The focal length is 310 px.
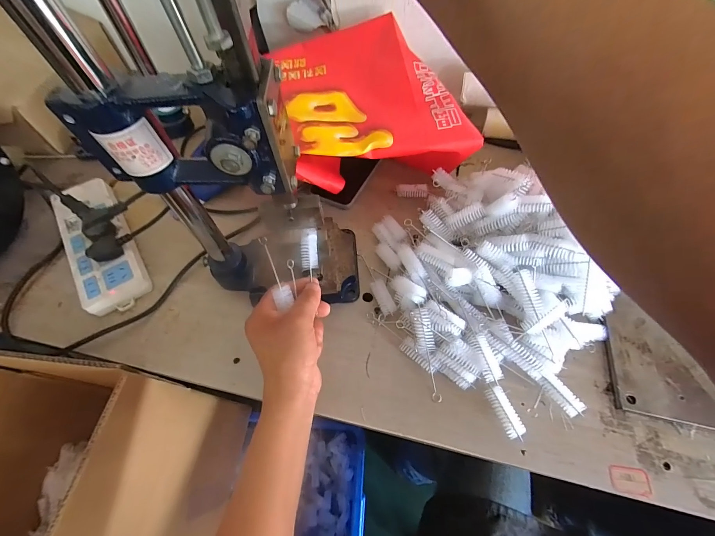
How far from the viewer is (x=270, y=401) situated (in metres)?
0.284

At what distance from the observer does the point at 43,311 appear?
43.1cm

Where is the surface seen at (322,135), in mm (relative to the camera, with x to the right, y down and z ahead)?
(-47, -178, 420)

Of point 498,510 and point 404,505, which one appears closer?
point 498,510

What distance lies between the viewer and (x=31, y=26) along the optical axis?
176mm

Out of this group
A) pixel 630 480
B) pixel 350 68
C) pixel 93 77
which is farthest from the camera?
pixel 350 68

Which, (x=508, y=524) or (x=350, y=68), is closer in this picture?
(x=508, y=524)

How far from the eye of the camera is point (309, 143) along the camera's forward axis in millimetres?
415

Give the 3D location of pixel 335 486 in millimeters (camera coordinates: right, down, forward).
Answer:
(-61, 603, 862)

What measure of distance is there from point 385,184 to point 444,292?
0.719 feet

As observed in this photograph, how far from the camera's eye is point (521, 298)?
361 millimetres

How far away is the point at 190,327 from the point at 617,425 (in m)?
0.527

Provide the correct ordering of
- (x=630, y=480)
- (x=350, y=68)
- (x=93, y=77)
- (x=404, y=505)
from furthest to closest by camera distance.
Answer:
1. (x=404, y=505)
2. (x=350, y=68)
3. (x=630, y=480)
4. (x=93, y=77)

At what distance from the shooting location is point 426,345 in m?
0.369

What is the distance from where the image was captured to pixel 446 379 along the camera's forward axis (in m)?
0.369

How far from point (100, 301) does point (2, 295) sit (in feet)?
0.598

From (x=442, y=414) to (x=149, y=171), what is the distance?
14.94 inches

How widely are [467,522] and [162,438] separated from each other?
421 mm

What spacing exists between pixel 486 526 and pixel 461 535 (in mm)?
34

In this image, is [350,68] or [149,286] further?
[350,68]

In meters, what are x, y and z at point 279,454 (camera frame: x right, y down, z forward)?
(-0.069, 0.166, 0.277)

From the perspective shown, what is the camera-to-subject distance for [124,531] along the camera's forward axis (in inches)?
14.95

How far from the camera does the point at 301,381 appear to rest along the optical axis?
11.39 inches
